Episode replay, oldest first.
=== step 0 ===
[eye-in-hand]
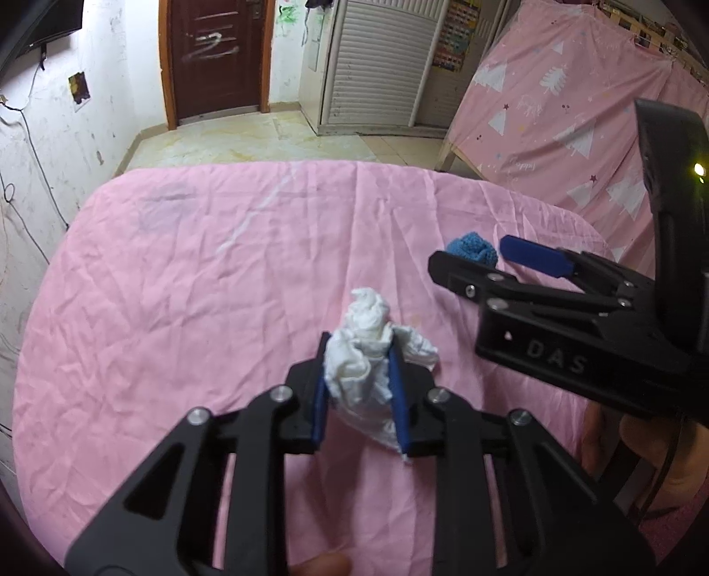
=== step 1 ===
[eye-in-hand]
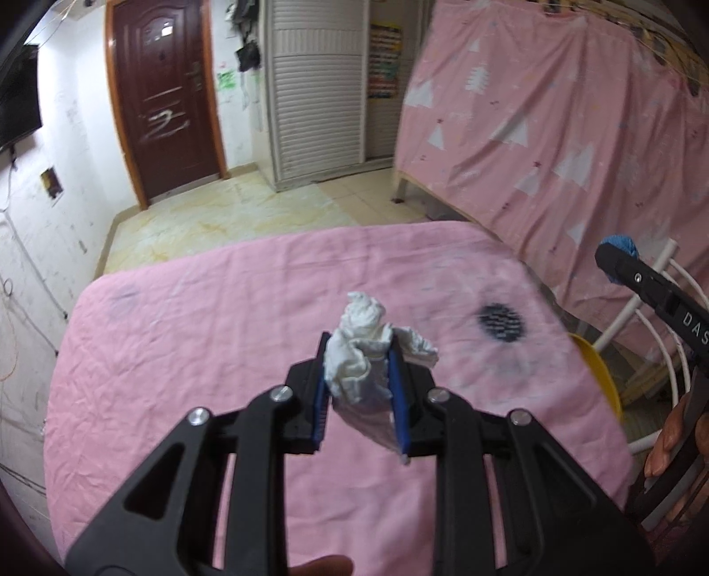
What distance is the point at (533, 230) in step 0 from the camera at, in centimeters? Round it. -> Approx. 22 cm
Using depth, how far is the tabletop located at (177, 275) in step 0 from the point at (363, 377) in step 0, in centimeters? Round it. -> Approx. 12 cm
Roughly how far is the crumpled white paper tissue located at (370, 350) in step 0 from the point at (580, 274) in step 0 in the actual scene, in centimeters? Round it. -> Approx. 13 cm
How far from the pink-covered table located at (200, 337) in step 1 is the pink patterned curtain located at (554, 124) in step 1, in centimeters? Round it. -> Approx. 139 cm
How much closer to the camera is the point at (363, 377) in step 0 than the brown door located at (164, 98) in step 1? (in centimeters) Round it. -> 130 cm
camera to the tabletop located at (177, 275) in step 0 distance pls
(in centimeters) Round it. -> Approx. 13 cm
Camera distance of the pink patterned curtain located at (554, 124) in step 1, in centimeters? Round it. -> Approx. 82 cm
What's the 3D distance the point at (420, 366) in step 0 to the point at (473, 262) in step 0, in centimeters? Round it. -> Approx. 6 cm
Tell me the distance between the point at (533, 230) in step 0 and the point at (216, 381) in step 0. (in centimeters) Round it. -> Approx. 27 cm
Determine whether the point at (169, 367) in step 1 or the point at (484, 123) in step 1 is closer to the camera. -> The point at (169, 367) in step 1
